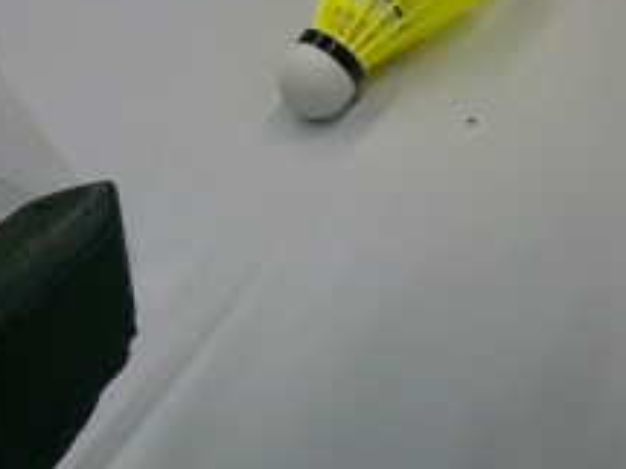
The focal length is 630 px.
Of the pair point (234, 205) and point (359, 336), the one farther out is point (234, 205).
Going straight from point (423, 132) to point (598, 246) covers 72 millimetres.
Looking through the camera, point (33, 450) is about 75 millimetres away.
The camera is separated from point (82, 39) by 307 millimetres.
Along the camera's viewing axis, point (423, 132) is 214 millimetres out.
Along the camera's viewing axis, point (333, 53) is 213 millimetres out.
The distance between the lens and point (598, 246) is 169 millimetres.
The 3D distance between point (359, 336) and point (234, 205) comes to 69 millimetres.
